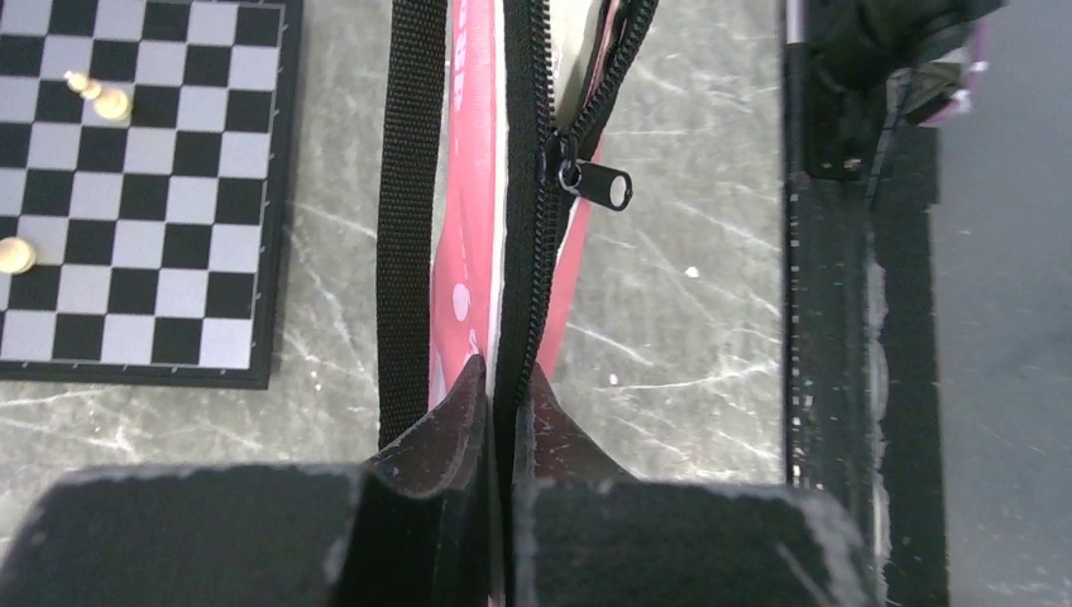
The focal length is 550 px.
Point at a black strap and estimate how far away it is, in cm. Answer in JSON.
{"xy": [408, 228], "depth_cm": 16.0}
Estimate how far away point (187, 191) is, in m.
0.41
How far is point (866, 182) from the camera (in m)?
0.45
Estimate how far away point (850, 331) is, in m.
0.43
